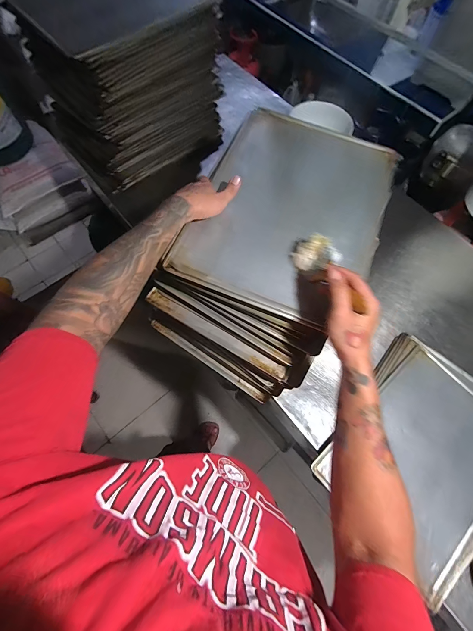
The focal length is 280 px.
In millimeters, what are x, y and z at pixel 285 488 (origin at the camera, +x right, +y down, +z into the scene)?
(222, 786, 1257)

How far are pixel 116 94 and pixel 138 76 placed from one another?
0.086 meters

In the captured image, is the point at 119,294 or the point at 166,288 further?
the point at 166,288

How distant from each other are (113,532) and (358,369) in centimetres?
32.3

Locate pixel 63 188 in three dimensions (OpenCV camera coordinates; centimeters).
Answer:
(-105.1, -77.6, 168.5)

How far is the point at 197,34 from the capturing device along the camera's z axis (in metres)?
0.827

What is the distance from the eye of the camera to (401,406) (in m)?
0.708

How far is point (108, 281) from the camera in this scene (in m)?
0.362

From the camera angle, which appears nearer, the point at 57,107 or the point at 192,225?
the point at 192,225

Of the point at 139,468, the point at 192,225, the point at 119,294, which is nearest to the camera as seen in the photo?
the point at 139,468

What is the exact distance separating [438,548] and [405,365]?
394mm

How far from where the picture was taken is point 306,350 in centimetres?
50.1

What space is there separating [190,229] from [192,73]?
0.722 metres

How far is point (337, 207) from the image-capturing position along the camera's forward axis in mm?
545

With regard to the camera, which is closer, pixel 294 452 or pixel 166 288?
pixel 166 288

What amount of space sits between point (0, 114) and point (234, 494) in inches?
80.94

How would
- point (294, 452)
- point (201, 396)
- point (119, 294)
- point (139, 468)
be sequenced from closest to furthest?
1. point (139, 468)
2. point (119, 294)
3. point (294, 452)
4. point (201, 396)

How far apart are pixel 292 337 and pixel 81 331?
33.6 cm

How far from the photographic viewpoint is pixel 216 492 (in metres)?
0.386

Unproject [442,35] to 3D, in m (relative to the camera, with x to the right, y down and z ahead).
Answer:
(0.982, -1.333, 1.318)

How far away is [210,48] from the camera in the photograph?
877 millimetres

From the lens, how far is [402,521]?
1.067ft

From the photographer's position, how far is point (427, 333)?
2.752ft
